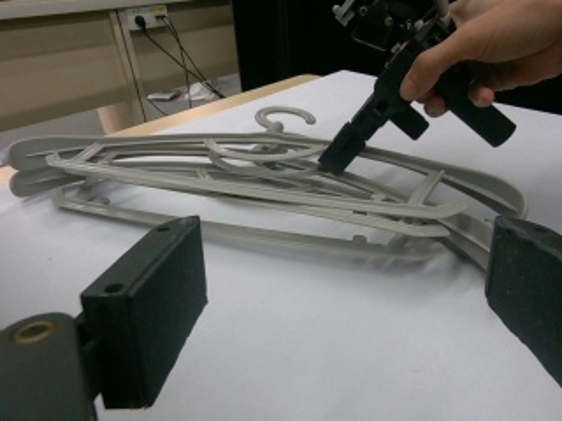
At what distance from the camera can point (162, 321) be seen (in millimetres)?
78

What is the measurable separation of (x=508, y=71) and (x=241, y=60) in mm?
1235

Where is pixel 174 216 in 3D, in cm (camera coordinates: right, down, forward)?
(-8.4, 0.5, 31.4)

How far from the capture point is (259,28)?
4.212 ft

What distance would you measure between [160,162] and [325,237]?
188 millimetres

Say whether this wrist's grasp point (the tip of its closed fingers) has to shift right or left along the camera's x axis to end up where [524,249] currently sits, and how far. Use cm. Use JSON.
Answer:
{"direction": "right", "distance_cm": 3.5}

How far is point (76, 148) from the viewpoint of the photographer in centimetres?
37.2

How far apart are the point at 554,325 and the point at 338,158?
0.258 meters

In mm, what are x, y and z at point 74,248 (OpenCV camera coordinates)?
(-161, 30, 312)

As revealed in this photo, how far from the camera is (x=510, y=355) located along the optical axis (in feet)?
0.680

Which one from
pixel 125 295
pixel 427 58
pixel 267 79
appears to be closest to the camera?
pixel 125 295

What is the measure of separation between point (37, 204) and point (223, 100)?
1.071ft

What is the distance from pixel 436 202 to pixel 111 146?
309 millimetres

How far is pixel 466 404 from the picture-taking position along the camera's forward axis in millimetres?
187

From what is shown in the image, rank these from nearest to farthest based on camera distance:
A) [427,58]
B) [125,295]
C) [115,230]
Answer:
[125,295], [427,58], [115,230]

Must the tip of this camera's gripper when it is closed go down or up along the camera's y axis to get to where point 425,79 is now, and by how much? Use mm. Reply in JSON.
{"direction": "up", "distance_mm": 100}

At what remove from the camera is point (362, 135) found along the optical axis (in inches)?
11.65

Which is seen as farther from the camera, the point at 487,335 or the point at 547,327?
the point at 487,335

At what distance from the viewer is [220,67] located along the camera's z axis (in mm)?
1537

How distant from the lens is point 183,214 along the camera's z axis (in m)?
0.342

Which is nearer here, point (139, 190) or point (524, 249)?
point (524, 249)

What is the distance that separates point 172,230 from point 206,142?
28.0 cm

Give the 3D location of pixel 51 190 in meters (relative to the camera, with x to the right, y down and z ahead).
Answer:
(-0.215, -0.019, 0.378)

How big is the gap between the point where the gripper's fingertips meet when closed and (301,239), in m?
0.185

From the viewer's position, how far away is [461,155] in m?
0.408

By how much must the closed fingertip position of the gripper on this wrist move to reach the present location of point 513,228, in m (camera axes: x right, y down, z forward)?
(0.035, -0.003, -0.027)

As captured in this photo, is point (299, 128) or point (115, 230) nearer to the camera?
point (115, 230)
